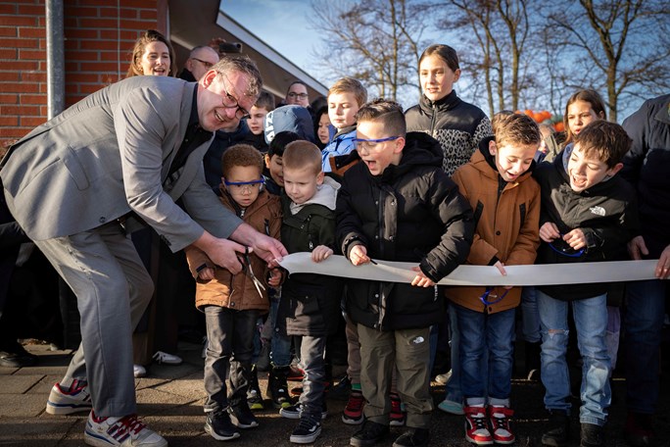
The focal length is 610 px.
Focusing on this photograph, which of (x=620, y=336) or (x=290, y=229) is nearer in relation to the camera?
(x=290, y=229)

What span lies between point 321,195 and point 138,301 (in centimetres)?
134

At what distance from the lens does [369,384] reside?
3.65 meters

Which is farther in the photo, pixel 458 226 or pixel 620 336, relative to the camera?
pixel 620 336

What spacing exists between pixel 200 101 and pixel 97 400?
1.78 meters

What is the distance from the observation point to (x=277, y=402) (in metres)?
4.13

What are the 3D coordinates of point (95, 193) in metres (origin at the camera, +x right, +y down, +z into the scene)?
(-1.33, -0.17, 3.41)

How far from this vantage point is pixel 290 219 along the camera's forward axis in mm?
3834

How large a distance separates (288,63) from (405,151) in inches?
461

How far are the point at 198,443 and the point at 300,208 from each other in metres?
1.51

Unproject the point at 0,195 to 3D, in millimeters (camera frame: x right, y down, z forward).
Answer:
(-2718, -227, 4980)

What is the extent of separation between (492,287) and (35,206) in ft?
8.79

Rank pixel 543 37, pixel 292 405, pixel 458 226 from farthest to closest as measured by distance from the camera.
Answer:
1. pixel 543 37
2. pixel 292 405
3. pixel 458 226

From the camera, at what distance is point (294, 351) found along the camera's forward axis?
4.59m

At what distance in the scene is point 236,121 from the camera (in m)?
3.58

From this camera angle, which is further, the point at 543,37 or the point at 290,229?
the point at 543,37

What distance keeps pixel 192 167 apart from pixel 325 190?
2.74 ft

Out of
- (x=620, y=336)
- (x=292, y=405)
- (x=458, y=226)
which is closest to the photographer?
(x=458, y=226)

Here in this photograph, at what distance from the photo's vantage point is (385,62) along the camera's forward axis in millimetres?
22781

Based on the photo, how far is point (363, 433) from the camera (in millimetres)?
3576

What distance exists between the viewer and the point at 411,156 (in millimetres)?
3613

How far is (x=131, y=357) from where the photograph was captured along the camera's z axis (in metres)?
3.47

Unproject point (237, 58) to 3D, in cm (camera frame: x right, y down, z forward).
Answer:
(-56, -95, 353)
